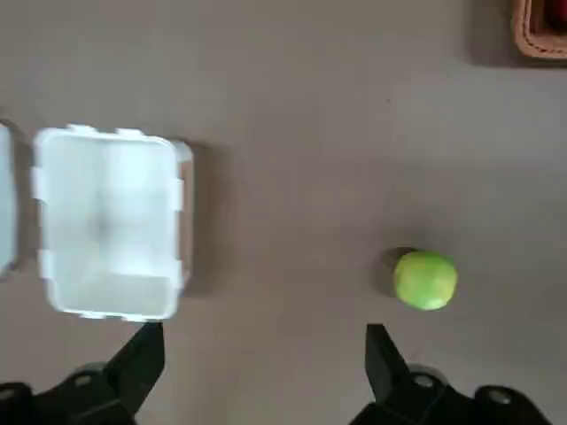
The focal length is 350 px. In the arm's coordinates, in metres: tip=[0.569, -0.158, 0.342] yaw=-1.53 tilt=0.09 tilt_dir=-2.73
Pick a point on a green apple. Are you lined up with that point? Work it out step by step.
Green apple: at (425, 280)
Where the gripper would land: (275, 202)
Error right in the picture ~ 0.198 m
Error up in the picture ~ -0.096 m
Picture right, in the arm's axes = (cos(yaw), sin(yaw)) = (cos(-1.53), sin(-1.53)) = (0.041, -0.999)
Picture up, in the arm's axes = (-sin(yaw), cos(yaw)) = (0.999, 0.041)
Move = error right * picture right + error up * picture up = 0.198 * (0.041, -0.999) + (-0.096) * (0.999, 0.041) = (-0.088, -0.202) m
Goal = tip + move = (0.569, -0.158) + (-0.088, -0.202) = (0.481, -0.360) m
Length of the move = sqrt((-0.088)**2 + (-0.202)**2) = 0.220 m
Lined up (within 0.02 m)? 0.220 >= 0.02, so no
